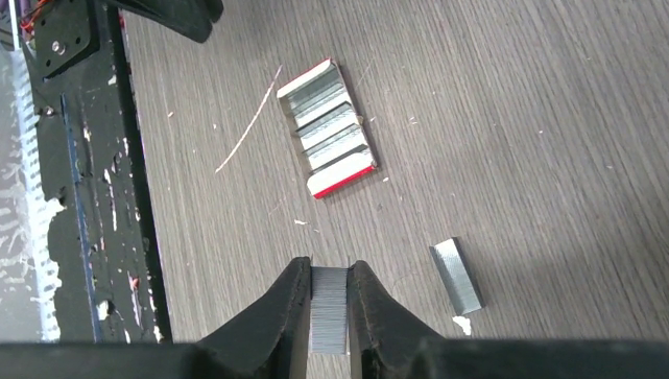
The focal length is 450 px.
Prompt: Which one is more distant from the lens: the surface at (351, 14) or the surface at (531, 53)? Answer in a sentence.
Response: The surface at (351, 14) is more distant.

Prompt: Based on this photo, what's the distance between the surface at (531, 53) and the surface at (445, 14)? Measure in millimeters. Tell me briefly.
Response: About 50 mm apart.

Prompt: Which sits closer to the camera, the surface at (445, 14) or the surface at (658, 249), in this frame? Answer in a sentence.
Response: The surface at (658, 249) is in front.

